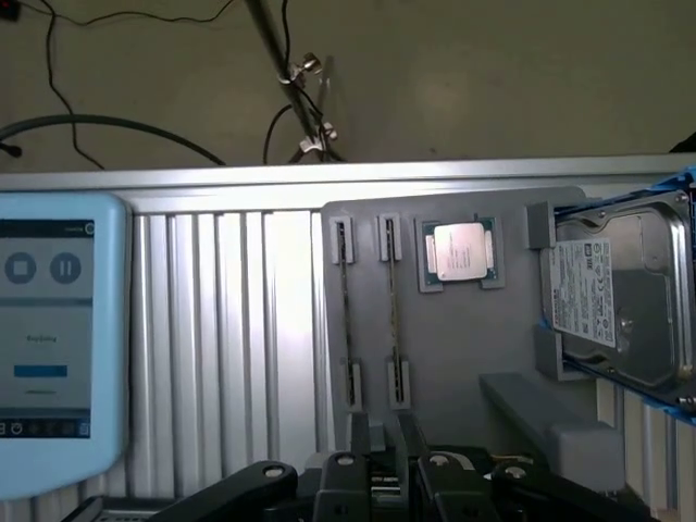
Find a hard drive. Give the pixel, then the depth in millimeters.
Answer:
(619, 306), 230 millimeters

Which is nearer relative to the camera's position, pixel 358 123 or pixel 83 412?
pixel 83 412

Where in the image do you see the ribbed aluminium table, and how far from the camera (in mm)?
(235, 326), 349 mm

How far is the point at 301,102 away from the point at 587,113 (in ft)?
3.207

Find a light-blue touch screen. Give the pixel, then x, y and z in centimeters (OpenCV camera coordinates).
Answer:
(49,326), at (-22.5, 4.6, 32.1)

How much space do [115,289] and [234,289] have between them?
0.087 m

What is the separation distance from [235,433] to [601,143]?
126.6cm

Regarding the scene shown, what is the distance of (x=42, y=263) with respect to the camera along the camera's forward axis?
321 mm

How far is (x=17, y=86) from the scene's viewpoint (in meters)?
1.233

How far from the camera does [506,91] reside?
3.951 feet

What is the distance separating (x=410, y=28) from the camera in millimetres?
1210

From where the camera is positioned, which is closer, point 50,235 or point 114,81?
point 50,235

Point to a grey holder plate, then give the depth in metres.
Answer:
(456,347), 0.335 metres

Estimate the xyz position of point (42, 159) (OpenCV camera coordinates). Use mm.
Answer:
(-882, -310, 1227)

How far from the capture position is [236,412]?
34.8 centimetres

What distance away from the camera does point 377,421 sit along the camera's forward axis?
1.100 ft

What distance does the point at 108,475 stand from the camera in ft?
1.142

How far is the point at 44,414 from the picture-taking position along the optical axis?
31.8cm

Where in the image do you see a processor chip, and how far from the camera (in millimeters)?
(462, 253), 322 millimeters

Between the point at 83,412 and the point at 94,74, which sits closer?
the point at 83,412

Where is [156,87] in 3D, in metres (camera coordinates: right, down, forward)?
(-0.551, -0.515, 1.224)

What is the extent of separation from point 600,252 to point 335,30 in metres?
1.186
